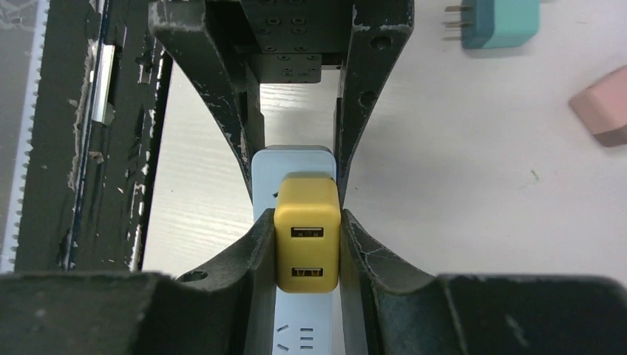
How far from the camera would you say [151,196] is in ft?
0.913

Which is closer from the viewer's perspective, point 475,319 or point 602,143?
point 475,319

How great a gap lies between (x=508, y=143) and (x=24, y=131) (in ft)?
1.366

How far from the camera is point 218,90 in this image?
14.2cm

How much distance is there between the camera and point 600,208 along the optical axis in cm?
23.8

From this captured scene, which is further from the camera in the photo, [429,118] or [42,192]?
[42,192]

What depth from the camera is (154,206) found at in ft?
0.905

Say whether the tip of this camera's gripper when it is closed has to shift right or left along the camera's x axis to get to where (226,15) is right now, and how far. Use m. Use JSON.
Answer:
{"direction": "left", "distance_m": 0.034}

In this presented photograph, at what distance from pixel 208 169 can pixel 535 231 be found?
0.869 feet

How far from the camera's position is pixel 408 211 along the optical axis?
0.830 feet

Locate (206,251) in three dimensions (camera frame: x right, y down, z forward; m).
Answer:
(-0.089, 0.061, 0.270)

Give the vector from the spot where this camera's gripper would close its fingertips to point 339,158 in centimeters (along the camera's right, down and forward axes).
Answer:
(1.6, -2.7, 2.1)

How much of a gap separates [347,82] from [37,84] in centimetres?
30.8

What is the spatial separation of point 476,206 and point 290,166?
0.540 feet

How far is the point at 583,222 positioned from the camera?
0.239 metres

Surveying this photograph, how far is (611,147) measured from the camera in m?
0.238

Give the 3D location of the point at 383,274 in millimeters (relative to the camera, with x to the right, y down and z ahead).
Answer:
(17, 22, 75)

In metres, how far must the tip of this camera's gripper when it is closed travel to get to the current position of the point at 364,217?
0.117

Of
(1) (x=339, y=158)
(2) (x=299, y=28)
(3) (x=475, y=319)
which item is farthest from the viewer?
(1) (x=339, y=158)

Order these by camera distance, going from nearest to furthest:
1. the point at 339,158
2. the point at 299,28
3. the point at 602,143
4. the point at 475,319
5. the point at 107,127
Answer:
1. the point at 475,319
2. the point at 299,28
3. the point at 339,158
4. the point at 602,143
5. the point at 107,127

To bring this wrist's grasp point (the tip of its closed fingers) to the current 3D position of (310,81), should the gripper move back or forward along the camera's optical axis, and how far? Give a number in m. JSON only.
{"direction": "forward", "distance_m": 0.055}

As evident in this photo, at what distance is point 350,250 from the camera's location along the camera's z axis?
0.095m

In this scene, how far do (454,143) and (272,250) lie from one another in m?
0.195

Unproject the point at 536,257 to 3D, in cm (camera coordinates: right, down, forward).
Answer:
(17.1, 6.0, 24.2)

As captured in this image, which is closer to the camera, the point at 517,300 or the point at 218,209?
the point at 517,300

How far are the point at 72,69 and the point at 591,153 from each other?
17.13 inches

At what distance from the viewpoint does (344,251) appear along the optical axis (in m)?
0.106
